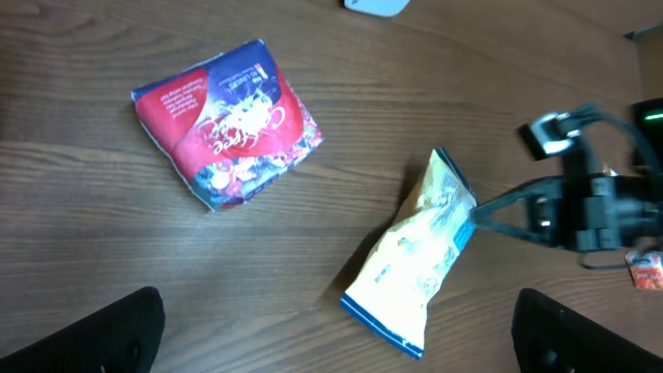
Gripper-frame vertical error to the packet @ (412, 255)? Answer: Down 17.7 cm
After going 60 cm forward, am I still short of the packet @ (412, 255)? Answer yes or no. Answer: No
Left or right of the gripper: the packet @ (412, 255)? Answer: right
